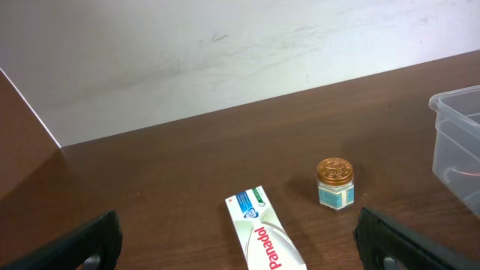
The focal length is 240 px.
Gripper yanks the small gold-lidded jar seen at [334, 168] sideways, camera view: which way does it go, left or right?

Left.

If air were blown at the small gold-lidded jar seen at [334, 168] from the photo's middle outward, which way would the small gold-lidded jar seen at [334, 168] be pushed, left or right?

Right.

